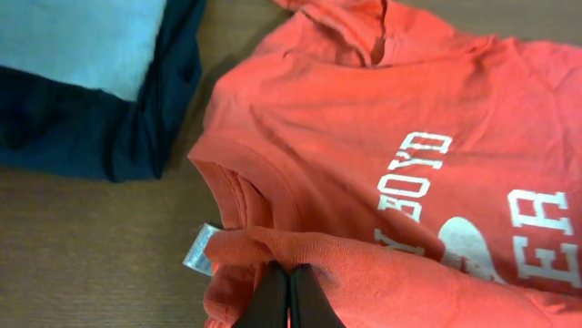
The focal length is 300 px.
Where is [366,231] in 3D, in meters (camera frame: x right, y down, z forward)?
(0.058, 0.053, 0.232)

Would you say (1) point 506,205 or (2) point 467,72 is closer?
(1) point 506,205

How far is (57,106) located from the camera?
7.92 inches

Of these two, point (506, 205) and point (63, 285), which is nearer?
point (63, 285)

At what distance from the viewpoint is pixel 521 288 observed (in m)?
0.221

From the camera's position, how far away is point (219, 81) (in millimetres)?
246

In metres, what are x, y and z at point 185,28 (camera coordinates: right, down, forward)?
(-0.087, -0.111, 0.240)

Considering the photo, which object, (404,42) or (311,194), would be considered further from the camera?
(404,42)

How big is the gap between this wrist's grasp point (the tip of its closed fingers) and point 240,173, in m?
0.144

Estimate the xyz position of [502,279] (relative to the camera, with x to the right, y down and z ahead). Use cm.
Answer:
(16.5, 9.0, 22.9)

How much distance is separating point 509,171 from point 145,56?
1.010ft

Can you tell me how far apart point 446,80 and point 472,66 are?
3.3 centimetres

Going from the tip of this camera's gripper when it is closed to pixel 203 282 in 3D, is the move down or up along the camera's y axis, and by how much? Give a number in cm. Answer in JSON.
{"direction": "down", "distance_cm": 5.5}

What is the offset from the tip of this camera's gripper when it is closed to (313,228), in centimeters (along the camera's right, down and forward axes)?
(1.7, 1.5, 13.3)

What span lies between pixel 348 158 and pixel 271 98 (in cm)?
8.4

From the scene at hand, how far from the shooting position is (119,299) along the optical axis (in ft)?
0.704

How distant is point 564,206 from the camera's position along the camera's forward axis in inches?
9.83

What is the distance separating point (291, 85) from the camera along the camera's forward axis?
0.263 m

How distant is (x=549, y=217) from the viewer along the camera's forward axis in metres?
0.246

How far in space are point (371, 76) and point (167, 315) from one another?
25.6 cm

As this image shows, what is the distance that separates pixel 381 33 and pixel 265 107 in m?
0.132

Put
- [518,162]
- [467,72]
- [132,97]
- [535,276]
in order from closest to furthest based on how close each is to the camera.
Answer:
[132,97], [535,276], [518,162], [467,72]

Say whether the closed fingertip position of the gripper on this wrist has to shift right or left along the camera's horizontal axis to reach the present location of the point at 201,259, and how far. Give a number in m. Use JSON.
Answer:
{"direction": "left", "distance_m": 0.066}

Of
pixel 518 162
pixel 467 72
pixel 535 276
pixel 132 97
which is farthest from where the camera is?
pixel 467 72

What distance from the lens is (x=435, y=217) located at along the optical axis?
0.240m

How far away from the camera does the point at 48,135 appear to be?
0.206 m

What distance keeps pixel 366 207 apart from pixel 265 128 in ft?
0.339
